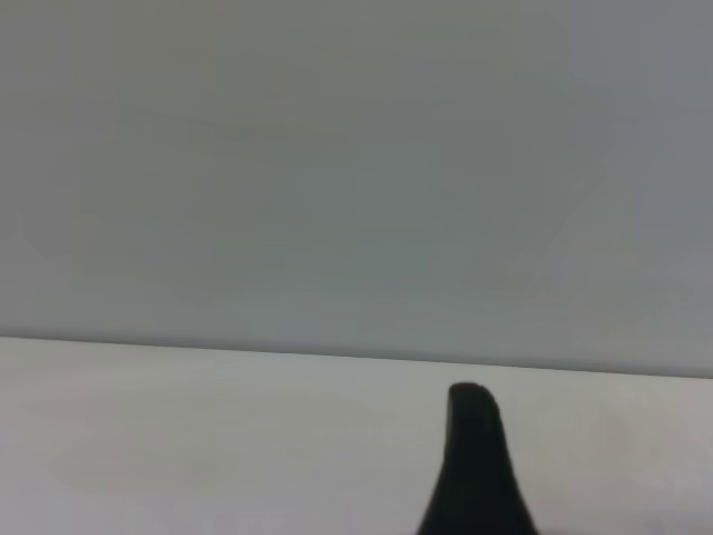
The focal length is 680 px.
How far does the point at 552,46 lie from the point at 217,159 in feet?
0.955

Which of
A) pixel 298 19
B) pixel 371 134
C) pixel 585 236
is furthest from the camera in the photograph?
pixel 585 236

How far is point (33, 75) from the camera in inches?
21.12

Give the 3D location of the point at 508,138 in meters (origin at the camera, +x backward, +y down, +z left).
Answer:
(-0.596, -0.120, -0.126)

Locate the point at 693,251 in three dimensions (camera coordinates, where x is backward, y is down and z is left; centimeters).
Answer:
(-69.9, -2.5, -33.4)

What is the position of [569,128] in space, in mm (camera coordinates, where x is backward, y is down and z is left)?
(-594, -127, -178)

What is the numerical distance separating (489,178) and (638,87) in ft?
0.466

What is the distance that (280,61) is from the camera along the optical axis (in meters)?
0.539

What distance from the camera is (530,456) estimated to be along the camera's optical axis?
72.4 cm

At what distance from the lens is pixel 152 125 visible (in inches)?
22.43

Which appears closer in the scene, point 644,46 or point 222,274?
point 644,46

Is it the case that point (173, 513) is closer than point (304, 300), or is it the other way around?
point (173, 513)

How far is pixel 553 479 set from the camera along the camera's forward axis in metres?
0.709

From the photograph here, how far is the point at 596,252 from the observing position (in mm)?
691

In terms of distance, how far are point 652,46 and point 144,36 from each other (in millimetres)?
396

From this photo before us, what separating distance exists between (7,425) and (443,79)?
49.6 centimetres

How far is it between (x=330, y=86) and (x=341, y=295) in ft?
0.771

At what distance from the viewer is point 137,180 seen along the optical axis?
0.604 m

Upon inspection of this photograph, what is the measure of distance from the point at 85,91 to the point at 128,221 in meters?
0.128

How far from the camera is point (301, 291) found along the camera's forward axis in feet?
2.311

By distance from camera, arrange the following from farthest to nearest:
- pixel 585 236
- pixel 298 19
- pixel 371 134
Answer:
pixel 585 236 → pixel 371 134 → pixel 298 19

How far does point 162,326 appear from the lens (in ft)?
2.382

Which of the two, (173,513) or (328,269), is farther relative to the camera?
(328,269)
